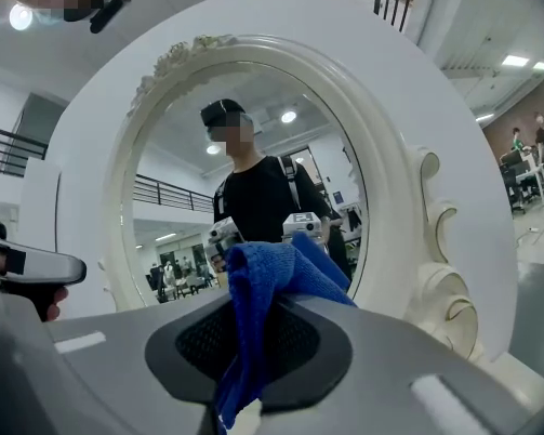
nearest to cam (the point at [314, 91]|the blue cloth @ [269, 292]):
The blue cloth @ [269, 292]
larger camera distance the point at [249, 264] or the point at [302, 287]:
The point at [302, 287]
the point at [347, 337] camera range:
0.046 m
